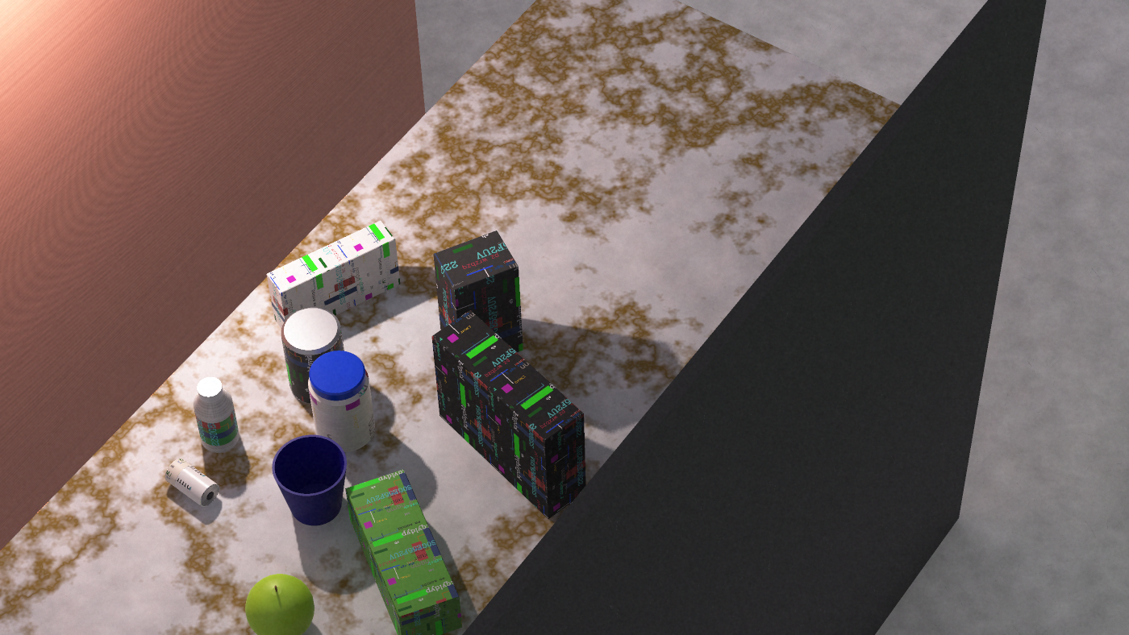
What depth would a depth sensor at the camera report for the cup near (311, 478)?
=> 3.23 metres
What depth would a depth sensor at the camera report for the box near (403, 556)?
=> 3.09 metres
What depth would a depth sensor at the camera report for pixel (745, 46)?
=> 3.69 metres
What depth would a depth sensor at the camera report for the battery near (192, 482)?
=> 3.21 metres
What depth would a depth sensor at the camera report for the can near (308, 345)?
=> 3.24 metres
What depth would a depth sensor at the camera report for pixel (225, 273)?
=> 4.04 metres
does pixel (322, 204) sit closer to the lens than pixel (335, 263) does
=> no
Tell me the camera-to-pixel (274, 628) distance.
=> 3.05 metres
